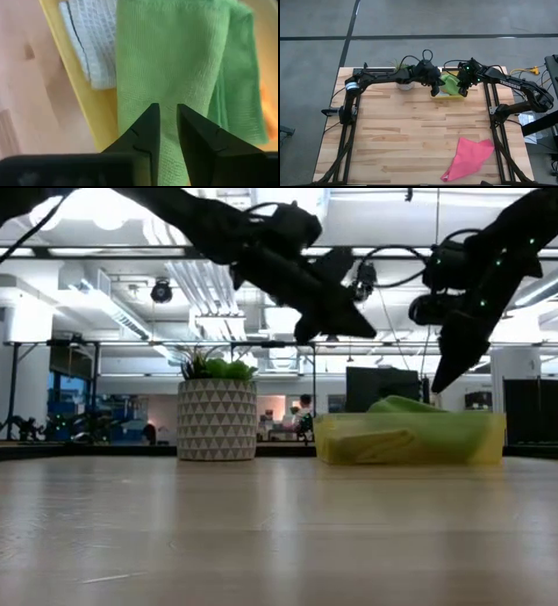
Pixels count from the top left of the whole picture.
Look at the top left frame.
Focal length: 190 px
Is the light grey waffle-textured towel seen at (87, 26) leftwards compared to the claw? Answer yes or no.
yes
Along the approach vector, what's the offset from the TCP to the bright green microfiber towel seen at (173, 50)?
0.043 m
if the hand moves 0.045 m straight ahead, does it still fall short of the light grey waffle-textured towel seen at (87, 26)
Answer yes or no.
yes
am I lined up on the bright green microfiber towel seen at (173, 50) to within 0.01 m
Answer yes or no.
no
